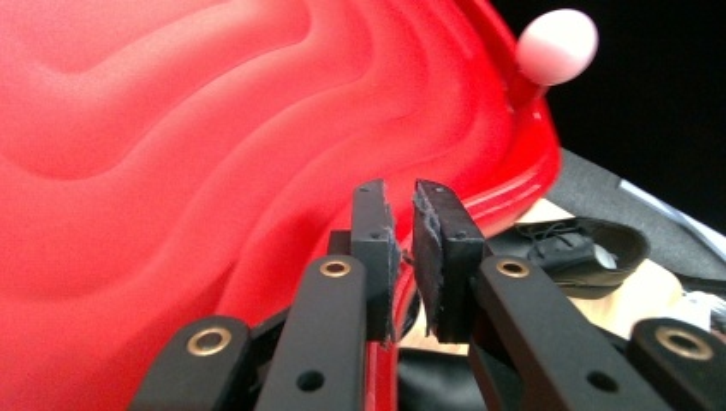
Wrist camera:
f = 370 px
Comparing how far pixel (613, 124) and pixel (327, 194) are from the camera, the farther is pixel (613, 124).
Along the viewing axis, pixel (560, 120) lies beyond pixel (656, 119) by 17 cm.
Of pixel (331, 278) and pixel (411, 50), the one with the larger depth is pixel (411, 50).
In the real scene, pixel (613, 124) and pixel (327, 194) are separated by 141 cm, point to point.
